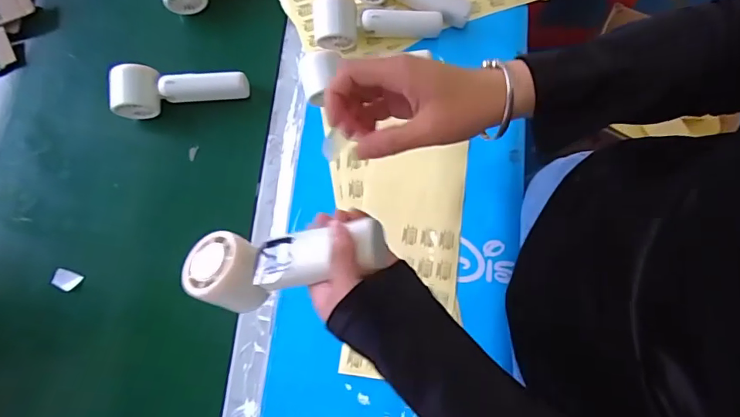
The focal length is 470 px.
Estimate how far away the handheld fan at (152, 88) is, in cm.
60.2
